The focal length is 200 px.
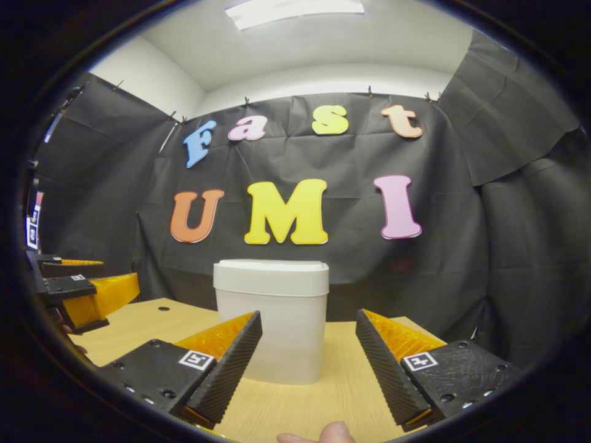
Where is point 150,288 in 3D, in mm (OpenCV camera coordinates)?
(-875, 428, 859)

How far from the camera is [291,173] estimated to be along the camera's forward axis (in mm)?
884

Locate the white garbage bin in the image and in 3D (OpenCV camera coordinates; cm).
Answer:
[271,320], at (-4.3, 18.1, 27.9)

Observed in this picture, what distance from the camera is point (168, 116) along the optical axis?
1.05m

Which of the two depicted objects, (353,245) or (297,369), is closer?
(297,369)

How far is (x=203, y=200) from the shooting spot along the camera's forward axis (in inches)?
37.10

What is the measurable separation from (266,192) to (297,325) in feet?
2.31

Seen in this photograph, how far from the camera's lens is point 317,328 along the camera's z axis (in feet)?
0.93

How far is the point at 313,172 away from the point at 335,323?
742 mm

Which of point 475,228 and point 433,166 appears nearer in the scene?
point 475,228

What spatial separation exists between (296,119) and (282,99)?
25.4 centimetres

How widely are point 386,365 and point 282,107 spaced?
1.30 m

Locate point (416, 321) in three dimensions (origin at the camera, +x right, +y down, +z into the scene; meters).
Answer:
(0.501, 0.477, 0.608)

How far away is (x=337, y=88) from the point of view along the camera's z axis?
1.01m

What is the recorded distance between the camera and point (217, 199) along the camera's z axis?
3.043 feet

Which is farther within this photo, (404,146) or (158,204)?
(158,204)

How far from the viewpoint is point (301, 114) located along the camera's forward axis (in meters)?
0.97

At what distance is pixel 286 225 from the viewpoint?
825 mm
